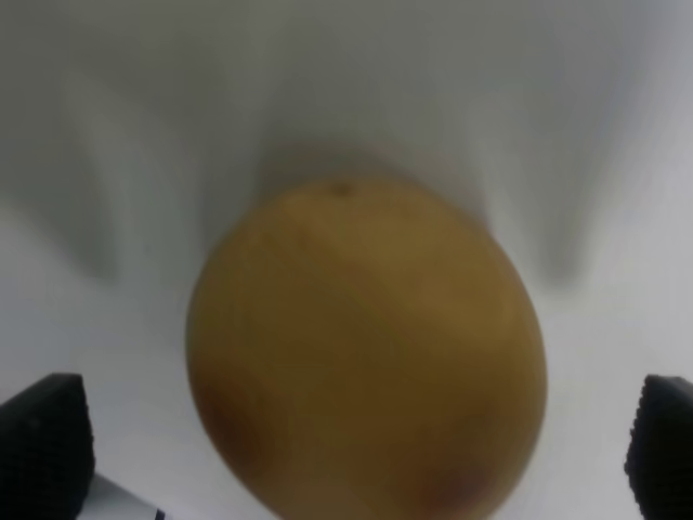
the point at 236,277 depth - 9.6 cm.
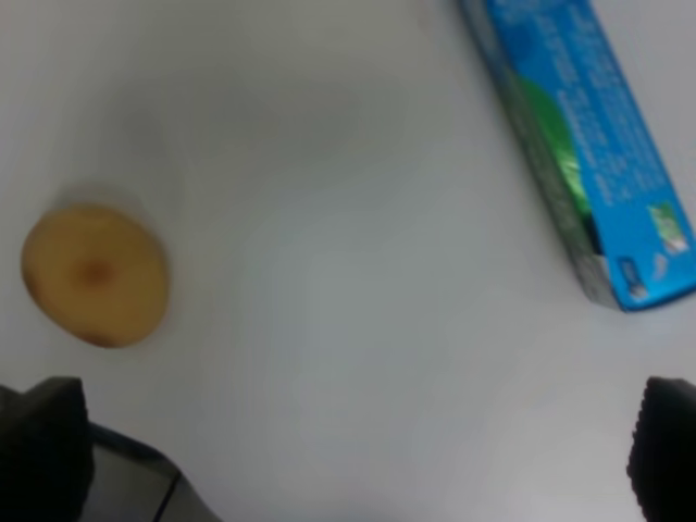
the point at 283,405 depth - 35.9 cm.
